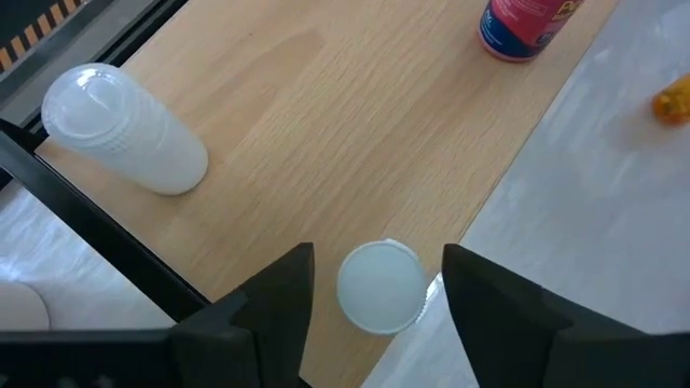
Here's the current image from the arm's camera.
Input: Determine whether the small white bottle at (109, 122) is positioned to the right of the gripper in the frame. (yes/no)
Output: No.
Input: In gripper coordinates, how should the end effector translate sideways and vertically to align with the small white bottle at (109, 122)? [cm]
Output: 9.2 left, 3.9 up
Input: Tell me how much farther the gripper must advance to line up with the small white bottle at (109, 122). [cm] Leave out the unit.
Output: 2.3
